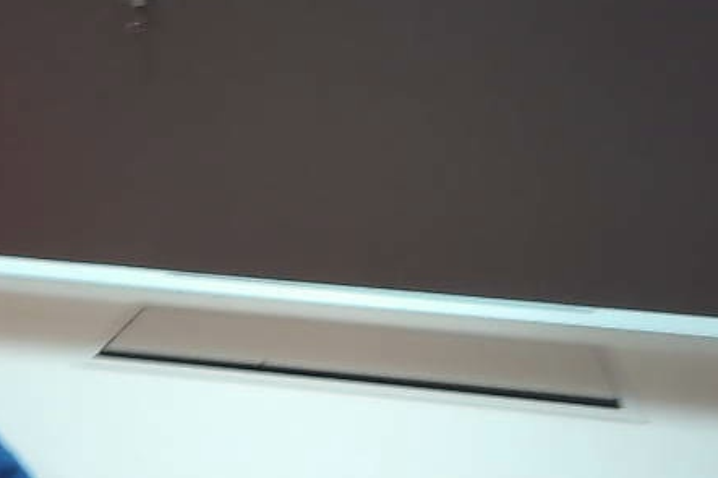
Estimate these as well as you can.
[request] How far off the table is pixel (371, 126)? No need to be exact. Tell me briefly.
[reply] It's 0.16m up.
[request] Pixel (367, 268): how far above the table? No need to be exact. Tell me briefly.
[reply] It's 0.04m up.
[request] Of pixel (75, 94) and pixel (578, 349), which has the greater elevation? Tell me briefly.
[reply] It's pixel (75, 94).
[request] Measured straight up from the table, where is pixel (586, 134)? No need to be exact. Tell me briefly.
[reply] It's 0.16m up.
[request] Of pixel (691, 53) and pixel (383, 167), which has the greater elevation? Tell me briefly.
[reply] It's pixel (691, 53).
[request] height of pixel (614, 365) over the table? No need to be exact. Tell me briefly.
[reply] Its height is 0.00m.
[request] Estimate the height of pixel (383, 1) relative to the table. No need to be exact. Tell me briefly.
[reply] It's 0.25m up.
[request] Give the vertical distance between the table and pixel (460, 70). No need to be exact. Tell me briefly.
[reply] It's 0.20m up.
